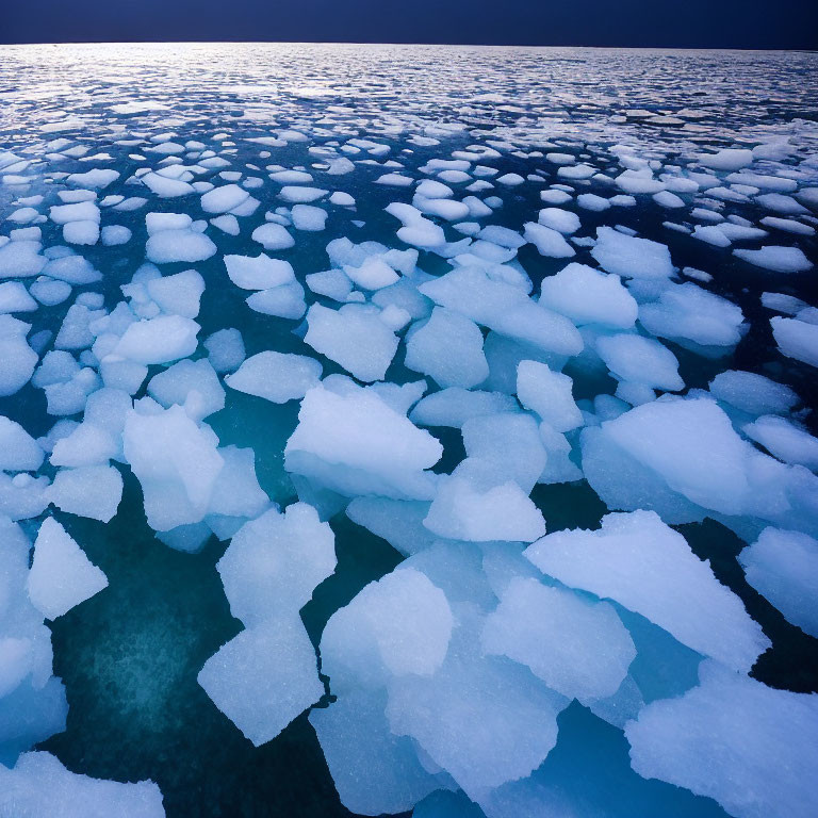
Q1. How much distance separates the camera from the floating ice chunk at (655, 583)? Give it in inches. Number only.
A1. 65.2

